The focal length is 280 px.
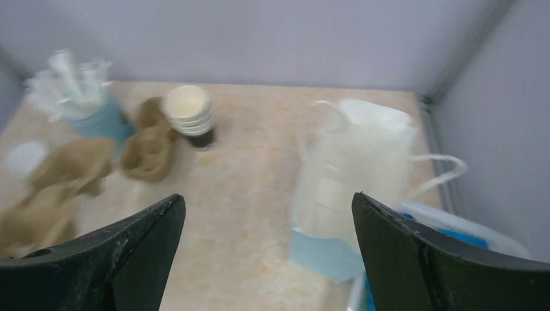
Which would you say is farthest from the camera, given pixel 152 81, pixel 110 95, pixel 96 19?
pixel 152 81

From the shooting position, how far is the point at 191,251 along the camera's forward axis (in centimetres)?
57.5

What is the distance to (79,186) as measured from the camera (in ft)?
1.14

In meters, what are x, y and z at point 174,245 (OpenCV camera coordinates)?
(-0.048, 0.042, 0.132)

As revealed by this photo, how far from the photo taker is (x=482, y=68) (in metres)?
0.60

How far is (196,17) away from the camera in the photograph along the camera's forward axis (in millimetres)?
647

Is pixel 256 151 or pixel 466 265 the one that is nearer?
pixel 466 265

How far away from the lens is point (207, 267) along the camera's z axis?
0.56 metres

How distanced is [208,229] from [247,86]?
407 mm

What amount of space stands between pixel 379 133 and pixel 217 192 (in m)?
0.38

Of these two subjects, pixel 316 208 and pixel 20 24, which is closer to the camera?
pixel 316 208

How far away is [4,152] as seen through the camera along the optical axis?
695 mm

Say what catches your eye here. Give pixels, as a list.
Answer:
- pale handled bag (353, 175)

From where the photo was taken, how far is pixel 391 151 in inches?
15.89

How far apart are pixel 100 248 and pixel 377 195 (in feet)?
1.06

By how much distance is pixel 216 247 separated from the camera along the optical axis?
579mm

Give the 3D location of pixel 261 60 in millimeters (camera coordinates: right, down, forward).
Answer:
(-36, -258, 745)

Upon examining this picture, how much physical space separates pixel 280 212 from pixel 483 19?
59.6 cm
